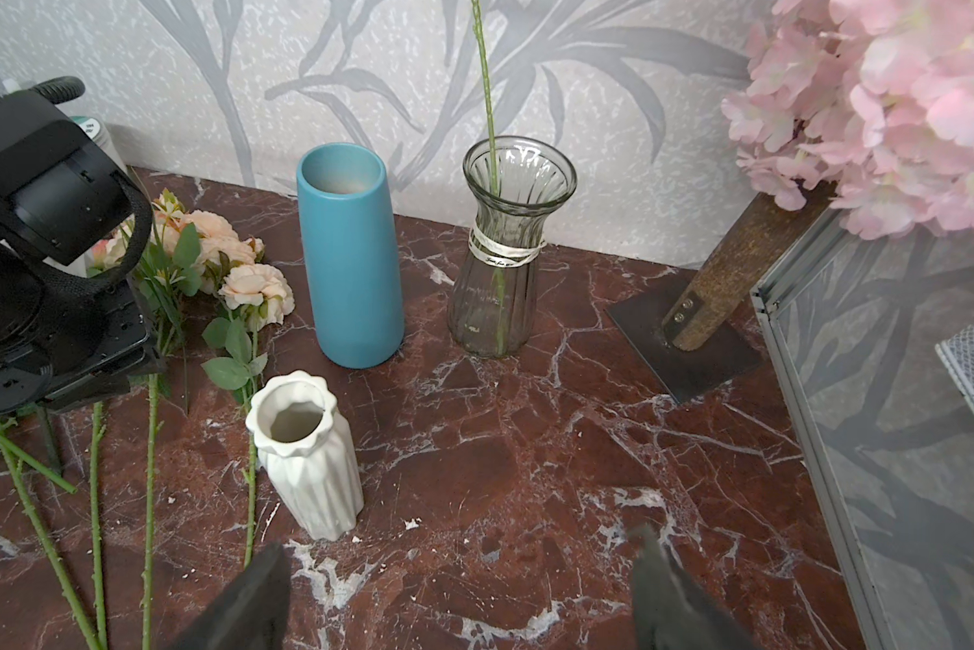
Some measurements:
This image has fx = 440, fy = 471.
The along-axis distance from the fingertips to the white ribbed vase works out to 0.144 meters.
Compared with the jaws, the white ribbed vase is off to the left.
